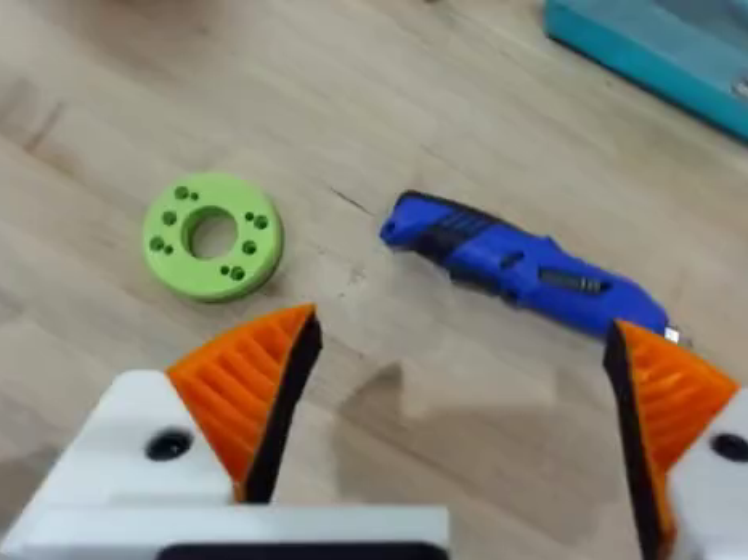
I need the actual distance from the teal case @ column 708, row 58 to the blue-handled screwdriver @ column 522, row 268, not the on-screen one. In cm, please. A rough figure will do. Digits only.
22
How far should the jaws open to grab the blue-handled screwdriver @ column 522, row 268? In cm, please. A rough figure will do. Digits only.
5
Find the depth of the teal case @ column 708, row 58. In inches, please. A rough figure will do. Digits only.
17
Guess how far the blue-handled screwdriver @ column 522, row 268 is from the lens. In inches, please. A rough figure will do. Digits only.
15
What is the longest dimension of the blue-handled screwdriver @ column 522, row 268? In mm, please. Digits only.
206
